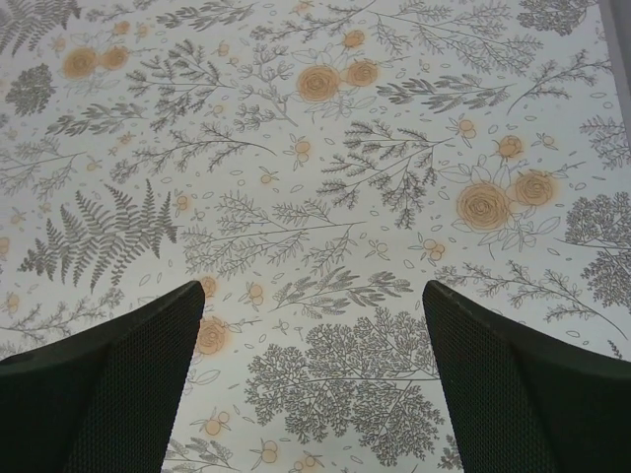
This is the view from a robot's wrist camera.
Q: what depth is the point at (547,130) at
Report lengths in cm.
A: Along the camera's viewing axis, the point at (547,130) is 30.7cm out.
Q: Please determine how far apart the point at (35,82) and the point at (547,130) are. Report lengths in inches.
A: In the real scene, the point at (35,82) and the point at (547,130) are separated by 19.8in, point to point.
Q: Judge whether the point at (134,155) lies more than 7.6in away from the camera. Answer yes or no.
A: Yes
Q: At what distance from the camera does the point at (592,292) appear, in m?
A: Measured from the camera, the point at (592,292) is 0.272m away.
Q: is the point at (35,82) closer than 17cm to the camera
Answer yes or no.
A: No
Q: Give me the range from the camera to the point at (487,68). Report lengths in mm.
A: The camera is separated from the point at (487,68) by 330mm.
